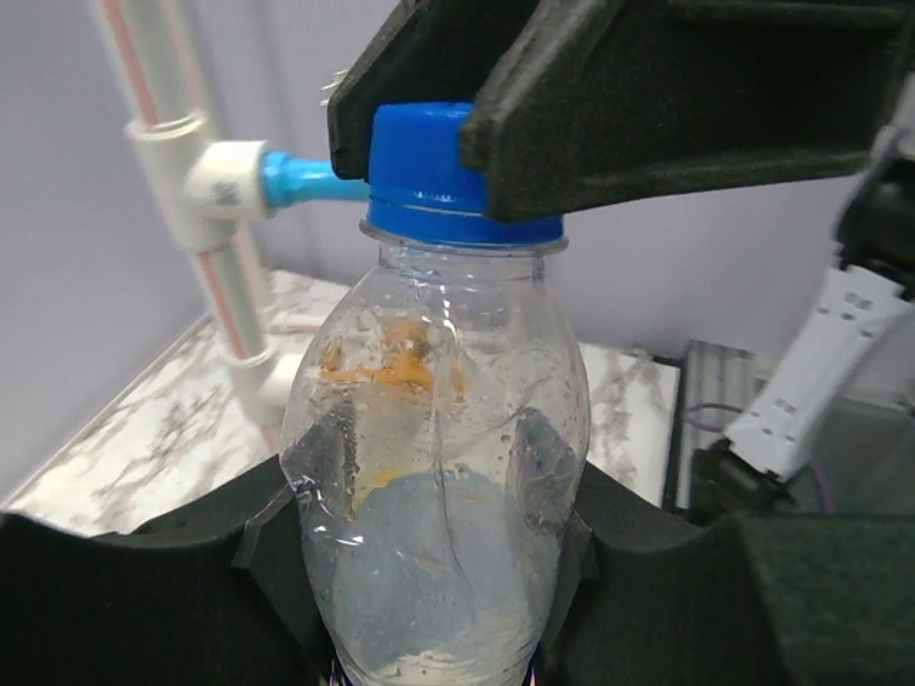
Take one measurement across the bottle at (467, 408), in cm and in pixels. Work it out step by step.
Actual span ≈ 4.8 cm
Opposite edges: (300, 369), (587, 436)
Span in the image = √((587 − 300)² + (436 − 369)²) = 295 px
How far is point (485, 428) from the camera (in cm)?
8.0
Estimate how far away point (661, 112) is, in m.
0.078
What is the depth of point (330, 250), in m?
0.974
